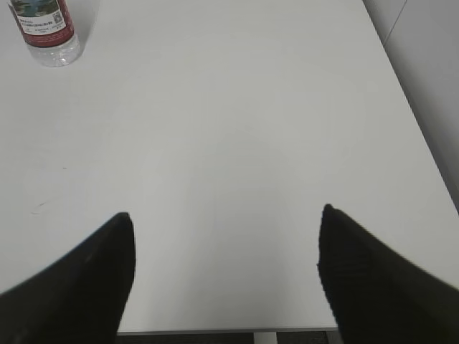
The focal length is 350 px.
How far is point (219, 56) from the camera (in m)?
0.48
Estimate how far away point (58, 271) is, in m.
0.08
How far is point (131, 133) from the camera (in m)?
0.39
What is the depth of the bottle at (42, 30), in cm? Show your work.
Actual span ≈ 5.5 cm
Edge pixels: (23, 37), (71, 20)
Span in the image = √((71 − 23)² + (37 − 20)²) = 51 px
Depth = focal length × actual span / span in the image = 350 × 5.5 / 51 = 37.7 cm
